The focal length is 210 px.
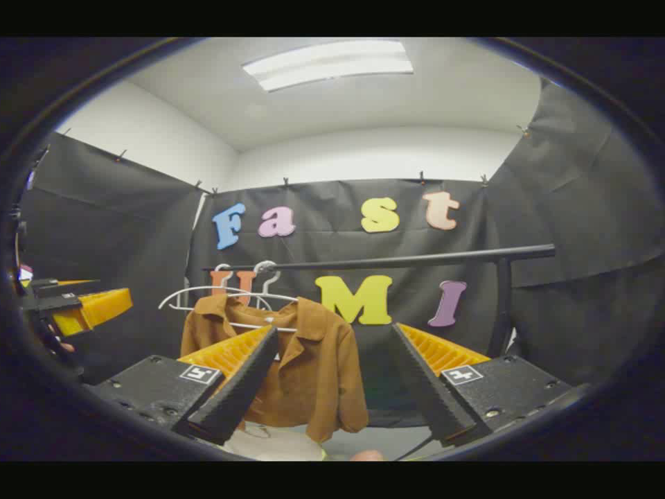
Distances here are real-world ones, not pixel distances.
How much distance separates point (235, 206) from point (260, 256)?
348 millimetres

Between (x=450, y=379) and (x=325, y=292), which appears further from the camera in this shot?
(x=325, y=292)

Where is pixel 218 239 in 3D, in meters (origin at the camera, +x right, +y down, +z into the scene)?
(-0.599, -0.072, 0.984)

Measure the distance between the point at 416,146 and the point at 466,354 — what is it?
1529 mm

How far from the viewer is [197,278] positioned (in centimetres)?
92.4

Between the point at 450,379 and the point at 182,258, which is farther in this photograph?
the point at 182,258

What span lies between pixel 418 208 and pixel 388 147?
0.606 m

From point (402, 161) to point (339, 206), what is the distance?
0.585 m

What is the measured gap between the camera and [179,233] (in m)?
0.895

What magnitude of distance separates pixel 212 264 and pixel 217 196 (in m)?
0.439

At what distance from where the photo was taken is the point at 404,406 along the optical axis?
2.614 feet

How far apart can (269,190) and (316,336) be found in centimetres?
97.2

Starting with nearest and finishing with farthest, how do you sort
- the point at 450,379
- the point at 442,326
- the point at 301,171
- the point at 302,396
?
the point at 450,379
the point at 302,396
the point at 442,326
the point at 301,171

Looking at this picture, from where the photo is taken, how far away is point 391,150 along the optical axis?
4.004 ft

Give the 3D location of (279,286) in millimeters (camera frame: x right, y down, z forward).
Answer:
(-275, 215, 1053)

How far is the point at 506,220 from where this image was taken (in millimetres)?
737

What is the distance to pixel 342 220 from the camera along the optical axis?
106.3cm

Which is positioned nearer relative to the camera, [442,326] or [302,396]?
[302,396]

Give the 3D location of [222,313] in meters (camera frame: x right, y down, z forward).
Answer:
(-0.250, 0.158, 0.402)

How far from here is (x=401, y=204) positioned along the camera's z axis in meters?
1.022

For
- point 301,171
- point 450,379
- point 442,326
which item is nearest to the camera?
point 450,379

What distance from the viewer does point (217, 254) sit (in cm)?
98.8

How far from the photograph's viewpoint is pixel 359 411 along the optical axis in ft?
1.240
